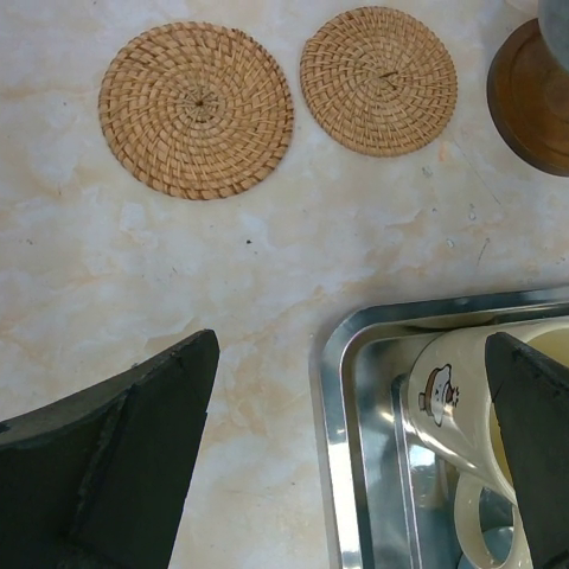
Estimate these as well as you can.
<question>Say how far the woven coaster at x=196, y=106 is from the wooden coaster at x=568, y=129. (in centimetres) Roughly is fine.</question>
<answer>About 23 cm.</answer>
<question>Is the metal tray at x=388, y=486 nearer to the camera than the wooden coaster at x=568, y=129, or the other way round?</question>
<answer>The metal tray.</answer>
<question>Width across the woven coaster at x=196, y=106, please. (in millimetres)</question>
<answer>About 106 mm.</answer>
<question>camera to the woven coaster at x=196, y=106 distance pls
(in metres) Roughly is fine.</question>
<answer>About 0.26 m.</answer>
